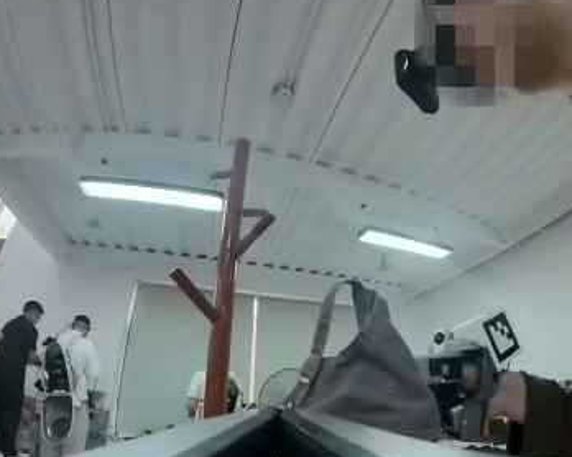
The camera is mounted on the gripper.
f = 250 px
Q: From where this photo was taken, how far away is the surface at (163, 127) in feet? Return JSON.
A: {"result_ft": 5.8}
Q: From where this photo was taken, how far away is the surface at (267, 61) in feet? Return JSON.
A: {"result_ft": 4.8}
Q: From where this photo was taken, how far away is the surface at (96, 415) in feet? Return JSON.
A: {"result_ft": 5.5}
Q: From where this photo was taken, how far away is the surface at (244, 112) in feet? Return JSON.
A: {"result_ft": 5.7}
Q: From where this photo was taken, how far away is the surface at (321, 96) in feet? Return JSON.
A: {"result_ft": 5.4}
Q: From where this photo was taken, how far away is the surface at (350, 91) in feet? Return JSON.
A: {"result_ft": 5.3}
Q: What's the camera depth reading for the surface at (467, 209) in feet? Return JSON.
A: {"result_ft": 8.2}
